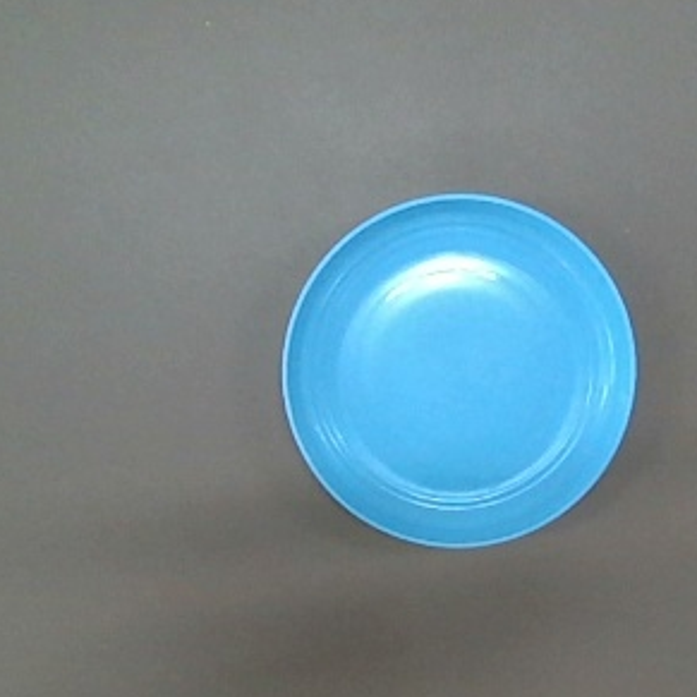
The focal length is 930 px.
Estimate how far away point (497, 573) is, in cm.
56.3
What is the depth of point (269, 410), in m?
0.54
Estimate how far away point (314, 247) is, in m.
0.53
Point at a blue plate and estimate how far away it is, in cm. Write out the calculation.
Location: (458, 346)
Opposite edges: (335, 495), (584, 246)
Size in pixels = √((584 - 335)² + (495 - 246)²) = 352 px
Physical size ≈ 19.5 cm
Depth = focal length · physical size / size in pixels = 930 · 19.5 / 352 = 51.5 cm
